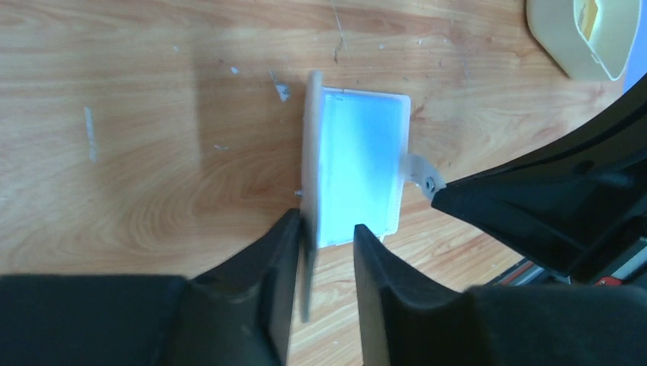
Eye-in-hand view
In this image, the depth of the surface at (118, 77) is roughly 0.139 m.
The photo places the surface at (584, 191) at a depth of 0.156 m.
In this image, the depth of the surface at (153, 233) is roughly 0.160 m.
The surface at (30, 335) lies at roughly 0.031 m from the camera.
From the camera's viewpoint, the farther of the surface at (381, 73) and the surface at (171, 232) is the surface at (381, 73).
